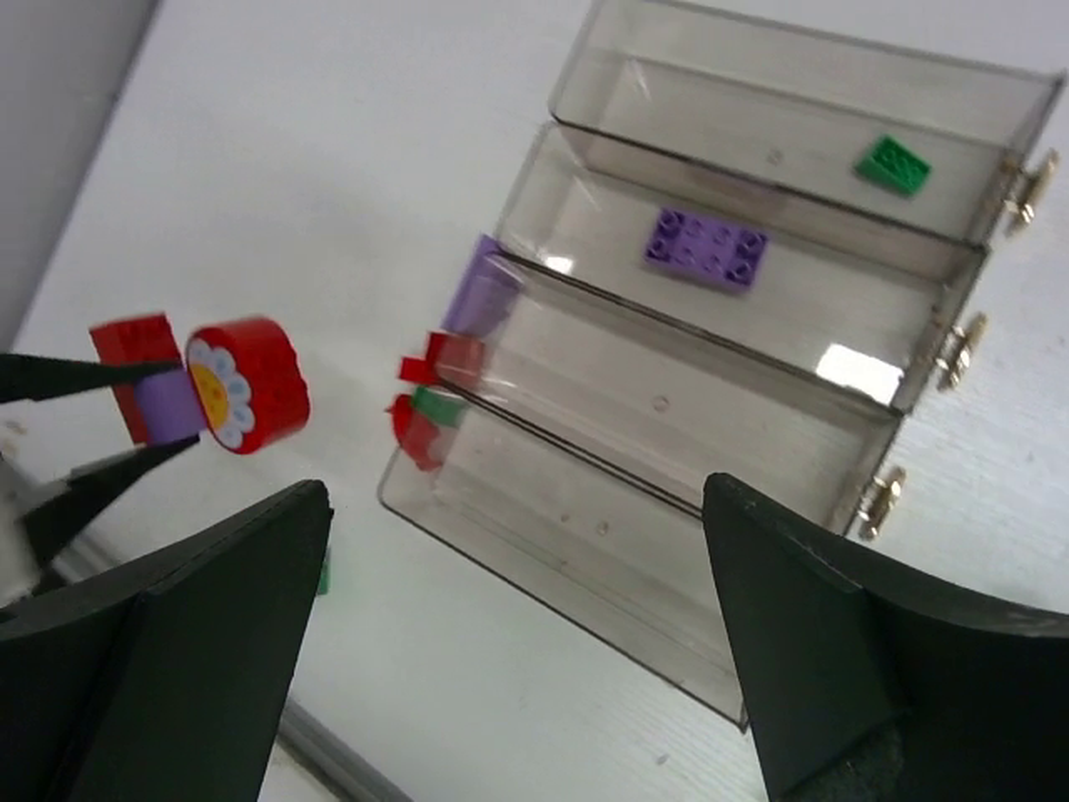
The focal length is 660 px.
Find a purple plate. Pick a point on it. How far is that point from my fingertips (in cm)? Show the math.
Where the fingertips would meet: pixel (514, 491), depth ≈ 14.9 cm
Purple plate: pixel (705, 249), depth ≈ 36.7 cm
Forward = object depth − fingertip depth = 36.7 − 14.9 = 21.8 cm
Right of the fingertips ≈ 9.9 cm
Down from the fingertips ≈ -10.6 cm
Total distance = √(forward² + right² + down²) = √(21.8² + 9.9² + (-10.6)²) = 26.2 cm
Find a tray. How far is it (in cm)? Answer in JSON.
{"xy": [1003, 167], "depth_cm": 32.2}
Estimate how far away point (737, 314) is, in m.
0.378
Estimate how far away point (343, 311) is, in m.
0.473
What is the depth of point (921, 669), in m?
0.064
